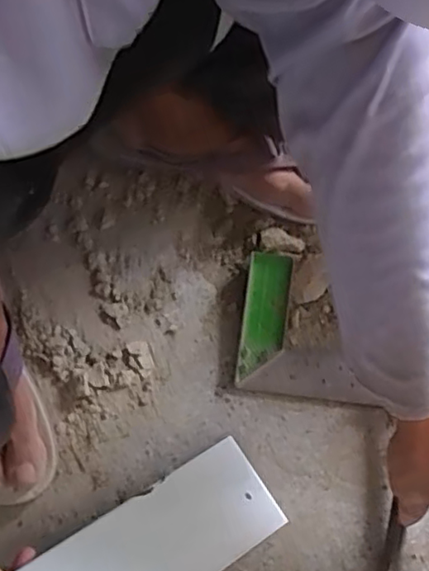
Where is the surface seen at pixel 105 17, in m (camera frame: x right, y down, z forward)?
(-0.048, -0.118, 0.307)

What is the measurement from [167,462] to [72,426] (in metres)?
0.088

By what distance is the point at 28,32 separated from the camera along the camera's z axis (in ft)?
0.870

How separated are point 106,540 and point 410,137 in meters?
0.348

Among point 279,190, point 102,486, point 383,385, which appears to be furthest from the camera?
point 279,190

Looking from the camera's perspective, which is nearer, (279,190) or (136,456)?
(136,456)

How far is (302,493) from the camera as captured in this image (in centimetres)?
48.3

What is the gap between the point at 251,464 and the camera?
1.614ft

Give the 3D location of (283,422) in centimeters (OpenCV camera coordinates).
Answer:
(6.0, 12.0, 51.1)

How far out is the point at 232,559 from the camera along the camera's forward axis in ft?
1.486

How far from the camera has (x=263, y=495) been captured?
477mm

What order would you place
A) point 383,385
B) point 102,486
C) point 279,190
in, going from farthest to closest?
point 279,190
point 102,486
point 383,385

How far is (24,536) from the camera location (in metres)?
0.476

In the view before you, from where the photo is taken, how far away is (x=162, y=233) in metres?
0.593

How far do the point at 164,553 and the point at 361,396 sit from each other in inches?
8.28

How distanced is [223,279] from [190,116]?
13.9 centimetres

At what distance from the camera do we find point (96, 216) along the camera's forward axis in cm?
59.5

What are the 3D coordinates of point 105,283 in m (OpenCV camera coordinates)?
(-0.098, 0.002, 0.569)

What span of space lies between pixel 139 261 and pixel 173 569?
0.910 ft

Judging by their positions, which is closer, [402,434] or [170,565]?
[402,434]

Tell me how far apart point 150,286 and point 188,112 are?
151 millimetres

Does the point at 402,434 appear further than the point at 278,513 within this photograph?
No

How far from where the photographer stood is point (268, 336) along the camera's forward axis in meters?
0.535
